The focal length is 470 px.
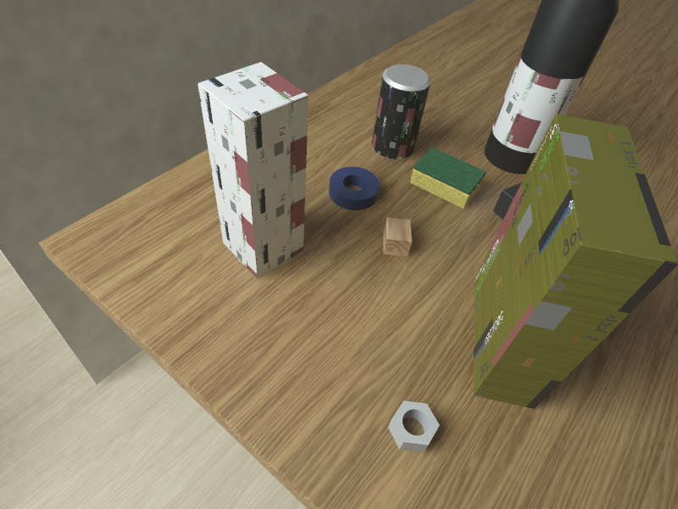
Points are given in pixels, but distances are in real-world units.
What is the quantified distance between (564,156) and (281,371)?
322mm

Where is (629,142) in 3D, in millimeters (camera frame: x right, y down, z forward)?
(235, -91, 379)

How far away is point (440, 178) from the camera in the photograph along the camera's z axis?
0.641m

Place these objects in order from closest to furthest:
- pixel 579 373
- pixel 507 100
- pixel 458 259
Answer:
pixel 579 373
pixel 458 259
pixel 507 100

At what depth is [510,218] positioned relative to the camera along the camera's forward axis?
469mm

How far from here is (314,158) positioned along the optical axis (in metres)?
0.698

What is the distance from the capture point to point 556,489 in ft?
1.381

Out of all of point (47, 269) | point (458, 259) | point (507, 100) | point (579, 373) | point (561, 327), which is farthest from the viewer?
point (47, 269)

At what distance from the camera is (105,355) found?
119.1 cm

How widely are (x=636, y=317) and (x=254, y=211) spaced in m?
0.459

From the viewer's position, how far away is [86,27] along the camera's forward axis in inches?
28.89

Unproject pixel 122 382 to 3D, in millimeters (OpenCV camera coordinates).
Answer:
(-572, 337, 1238)

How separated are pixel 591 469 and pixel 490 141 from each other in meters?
0.468

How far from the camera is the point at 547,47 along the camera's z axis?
578 mm

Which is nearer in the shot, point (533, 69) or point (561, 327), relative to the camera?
point (561, 327)

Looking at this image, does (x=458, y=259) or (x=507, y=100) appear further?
(x=507, y=100)

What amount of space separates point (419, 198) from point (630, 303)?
14.17 inches

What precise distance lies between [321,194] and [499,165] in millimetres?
282

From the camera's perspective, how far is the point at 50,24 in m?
0.691

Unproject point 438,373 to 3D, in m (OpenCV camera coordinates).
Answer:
(0.103, 0.123, 0.486)

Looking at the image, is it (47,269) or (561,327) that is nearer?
(561,327)

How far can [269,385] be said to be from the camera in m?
0.463

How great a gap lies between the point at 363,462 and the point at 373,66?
720mm
